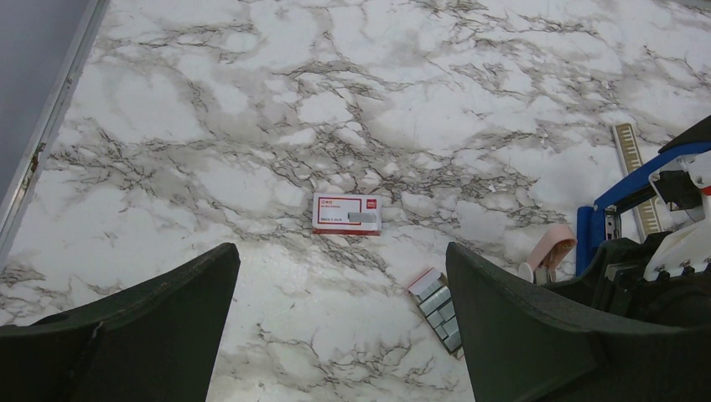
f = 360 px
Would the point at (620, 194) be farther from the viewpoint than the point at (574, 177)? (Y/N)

N

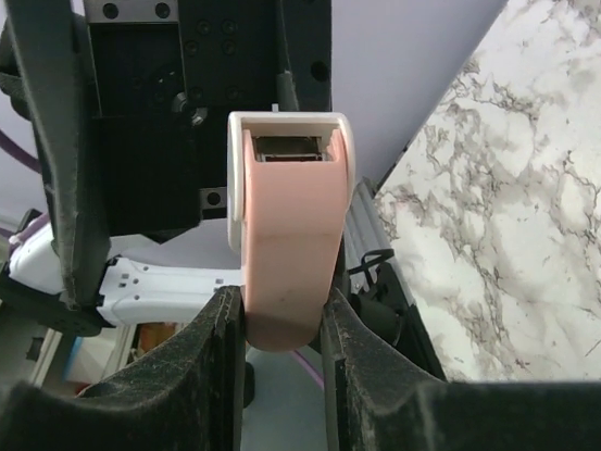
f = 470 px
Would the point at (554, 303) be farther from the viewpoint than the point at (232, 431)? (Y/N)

Y

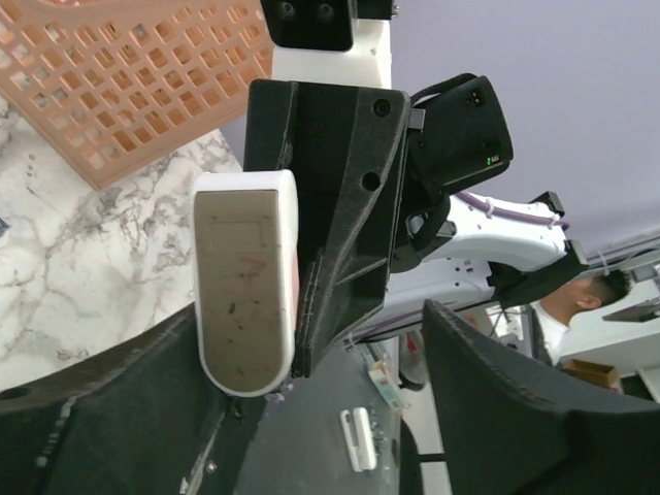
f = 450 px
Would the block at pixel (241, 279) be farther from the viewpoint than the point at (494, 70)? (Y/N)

N

